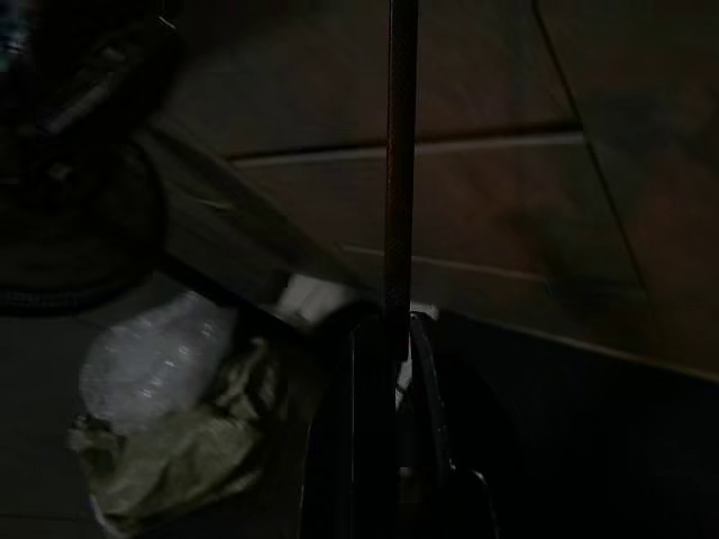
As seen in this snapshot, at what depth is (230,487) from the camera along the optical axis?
75.7 centimetres

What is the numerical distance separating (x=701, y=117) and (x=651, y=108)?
0.024 m

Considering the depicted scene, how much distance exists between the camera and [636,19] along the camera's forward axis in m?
0.210

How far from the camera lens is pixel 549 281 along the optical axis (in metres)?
0.536

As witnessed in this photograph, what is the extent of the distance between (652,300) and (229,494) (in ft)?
2.305

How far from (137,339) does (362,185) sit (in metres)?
0.584

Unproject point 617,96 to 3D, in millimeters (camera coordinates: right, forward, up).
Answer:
(146, 253, 94)

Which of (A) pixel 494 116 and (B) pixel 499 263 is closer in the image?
(A) pixel 494 116

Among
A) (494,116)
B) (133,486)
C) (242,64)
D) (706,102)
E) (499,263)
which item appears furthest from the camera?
(133,486)

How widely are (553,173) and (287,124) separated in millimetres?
263

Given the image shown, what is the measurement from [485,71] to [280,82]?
192mm

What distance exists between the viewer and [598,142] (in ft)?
0.959

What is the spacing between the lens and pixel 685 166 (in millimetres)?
278

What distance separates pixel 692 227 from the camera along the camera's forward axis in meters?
0.328

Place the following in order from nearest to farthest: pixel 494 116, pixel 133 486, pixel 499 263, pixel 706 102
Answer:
pixel 706 102, pixel 494 116, pixel 499 263, pixel 133 486

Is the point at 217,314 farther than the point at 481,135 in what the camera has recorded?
Yes

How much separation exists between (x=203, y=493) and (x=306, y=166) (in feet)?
1.876

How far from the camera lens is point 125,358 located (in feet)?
2.730

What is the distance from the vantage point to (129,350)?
33.08 inches

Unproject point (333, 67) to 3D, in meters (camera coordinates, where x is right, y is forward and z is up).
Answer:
(-0.019, 0.346, 0.149)

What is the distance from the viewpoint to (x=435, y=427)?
72 mm

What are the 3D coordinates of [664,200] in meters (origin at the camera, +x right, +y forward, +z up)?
(0.215, 0.315, 0.044)
